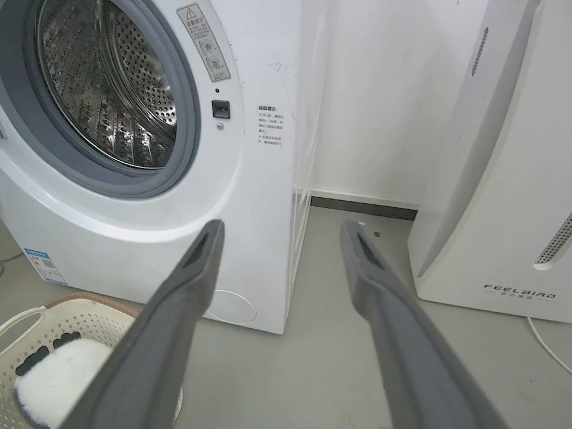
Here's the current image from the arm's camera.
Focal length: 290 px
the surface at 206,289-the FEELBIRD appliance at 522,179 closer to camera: surface at 206,289
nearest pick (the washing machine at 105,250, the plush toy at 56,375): plush toy
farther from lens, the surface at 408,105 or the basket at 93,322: surface at 408,105
